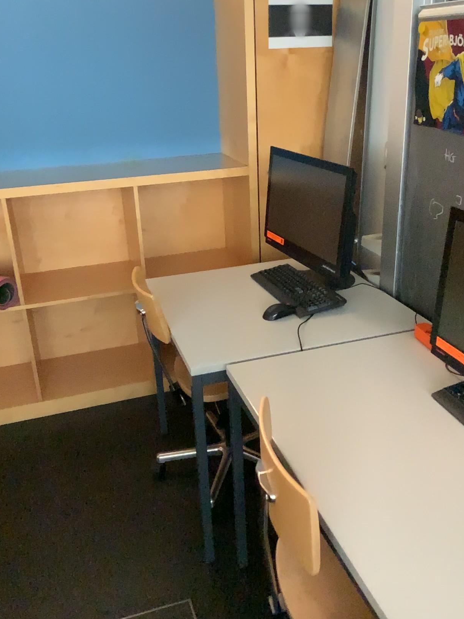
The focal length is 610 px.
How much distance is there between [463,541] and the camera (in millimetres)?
1103

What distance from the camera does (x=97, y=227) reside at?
3100mm

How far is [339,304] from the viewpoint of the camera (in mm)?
2096

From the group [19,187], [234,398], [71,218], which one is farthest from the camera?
[71,218]

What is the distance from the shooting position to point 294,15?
2.56 metres

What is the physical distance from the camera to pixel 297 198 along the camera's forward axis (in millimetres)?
2239

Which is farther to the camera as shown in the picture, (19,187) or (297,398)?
(19,187)

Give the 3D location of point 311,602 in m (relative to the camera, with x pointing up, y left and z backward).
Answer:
(-0.61, -0.17, -1.29)

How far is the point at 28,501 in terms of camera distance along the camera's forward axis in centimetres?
233

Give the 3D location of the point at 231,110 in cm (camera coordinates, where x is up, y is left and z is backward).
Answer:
(93, 0, -281)

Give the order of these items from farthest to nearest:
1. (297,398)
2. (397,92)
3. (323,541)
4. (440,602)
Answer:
(397,92) → (297,398) → (323,541) → (440,602)

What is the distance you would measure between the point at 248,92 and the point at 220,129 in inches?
15.7

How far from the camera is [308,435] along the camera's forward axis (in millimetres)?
1407

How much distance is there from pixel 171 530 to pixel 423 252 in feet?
4.21

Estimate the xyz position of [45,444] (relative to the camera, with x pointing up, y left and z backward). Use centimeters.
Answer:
(-59, 81, -267)

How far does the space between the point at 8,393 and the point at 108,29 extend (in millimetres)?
1777

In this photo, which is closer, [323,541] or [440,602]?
[440,602]

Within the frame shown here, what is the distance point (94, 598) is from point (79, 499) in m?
0.49

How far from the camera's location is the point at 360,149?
264cm

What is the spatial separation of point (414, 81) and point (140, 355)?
1998mm

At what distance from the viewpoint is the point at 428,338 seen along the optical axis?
72.5 inches

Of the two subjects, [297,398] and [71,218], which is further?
[71,218]

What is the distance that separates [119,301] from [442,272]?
2118 millimetres
